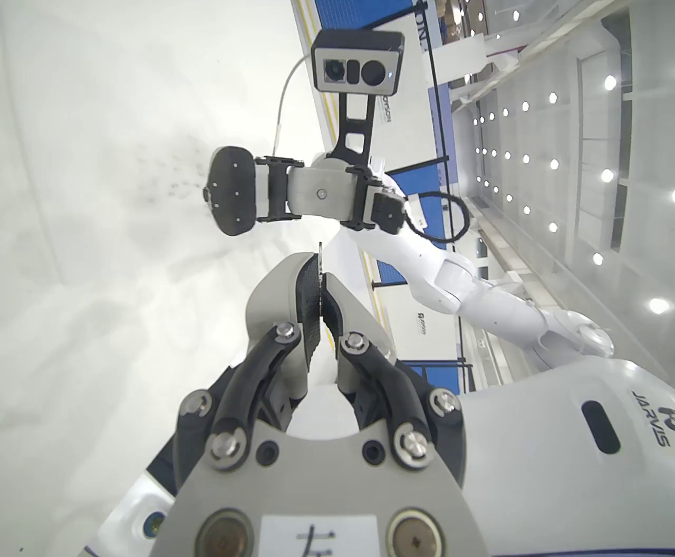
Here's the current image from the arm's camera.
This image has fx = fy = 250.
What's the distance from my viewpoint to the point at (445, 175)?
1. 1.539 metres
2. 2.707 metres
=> 2. 2.707 metres
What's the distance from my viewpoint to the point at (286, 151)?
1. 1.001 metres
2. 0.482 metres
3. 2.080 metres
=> 2. 0.482 metres
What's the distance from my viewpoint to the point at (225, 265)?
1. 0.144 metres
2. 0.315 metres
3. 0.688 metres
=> 2. 0.315 metres
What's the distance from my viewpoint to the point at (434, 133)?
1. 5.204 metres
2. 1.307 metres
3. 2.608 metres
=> 3. 2.608 metres
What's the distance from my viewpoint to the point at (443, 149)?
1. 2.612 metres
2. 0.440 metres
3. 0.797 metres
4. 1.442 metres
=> 1. 2.612 metres
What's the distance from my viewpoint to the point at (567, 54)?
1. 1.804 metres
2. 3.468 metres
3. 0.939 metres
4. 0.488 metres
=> 2. 3.468 metres
